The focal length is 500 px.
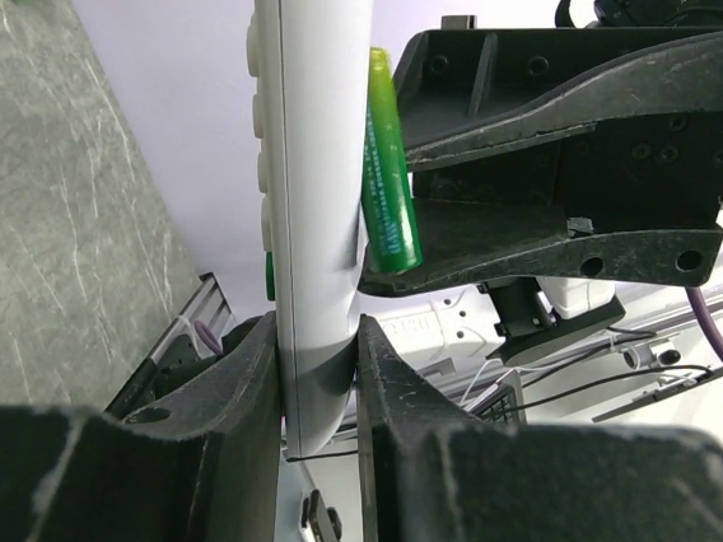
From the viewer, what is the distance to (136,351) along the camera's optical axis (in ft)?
1.515

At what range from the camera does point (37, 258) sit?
14.44 inches

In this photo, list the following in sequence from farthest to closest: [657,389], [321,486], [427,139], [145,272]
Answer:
[321,486] → [657,389] → [145,272] → [427,139]

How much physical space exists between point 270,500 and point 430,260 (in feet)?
0.224

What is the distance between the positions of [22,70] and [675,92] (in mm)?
505

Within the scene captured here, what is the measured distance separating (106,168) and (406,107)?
19.24 inches

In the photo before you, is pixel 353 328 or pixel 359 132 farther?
pixel 353 328

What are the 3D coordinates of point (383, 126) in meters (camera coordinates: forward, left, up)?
(0.104, -0.005, 0.030)

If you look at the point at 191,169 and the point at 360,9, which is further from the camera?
the point at 191,169

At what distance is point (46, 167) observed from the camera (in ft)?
1.371

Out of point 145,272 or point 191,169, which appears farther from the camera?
point 191,169

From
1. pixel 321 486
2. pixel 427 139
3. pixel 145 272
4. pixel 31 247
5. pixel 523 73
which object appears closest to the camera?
pixel 427 139

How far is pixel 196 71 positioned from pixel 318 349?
2.093ft

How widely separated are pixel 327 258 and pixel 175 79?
64.8cm

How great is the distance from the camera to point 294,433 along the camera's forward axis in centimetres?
12.8

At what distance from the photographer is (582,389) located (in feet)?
2.613

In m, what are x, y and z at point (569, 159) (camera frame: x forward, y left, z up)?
(0.169, -0.070, 0.038)

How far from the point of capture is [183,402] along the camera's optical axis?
0.268 feet

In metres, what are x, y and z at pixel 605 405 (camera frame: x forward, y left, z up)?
(0.807, -0.389, -0.214)

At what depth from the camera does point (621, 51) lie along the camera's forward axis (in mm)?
150

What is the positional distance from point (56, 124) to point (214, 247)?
0.974ft

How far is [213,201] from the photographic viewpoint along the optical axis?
0.703 meters

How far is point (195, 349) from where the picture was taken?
57.2cm
